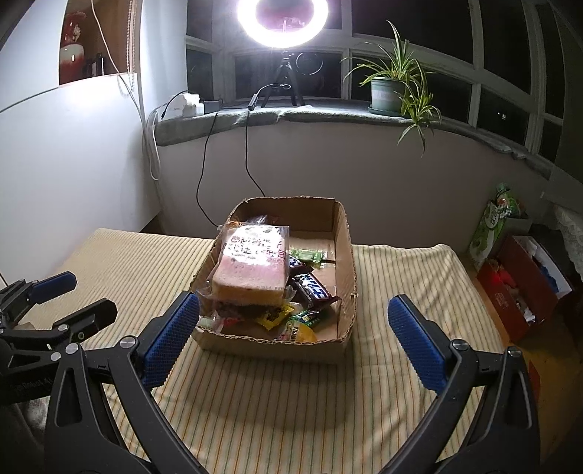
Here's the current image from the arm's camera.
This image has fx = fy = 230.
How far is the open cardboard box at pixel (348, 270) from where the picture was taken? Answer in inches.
10.4 in
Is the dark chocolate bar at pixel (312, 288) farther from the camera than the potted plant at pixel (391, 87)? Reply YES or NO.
NO
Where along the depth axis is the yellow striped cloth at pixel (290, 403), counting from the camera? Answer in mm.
181 mm
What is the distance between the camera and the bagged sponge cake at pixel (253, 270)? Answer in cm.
25.3 cm
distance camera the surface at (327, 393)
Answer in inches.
7.5 in
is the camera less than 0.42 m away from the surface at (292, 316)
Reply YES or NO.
YES
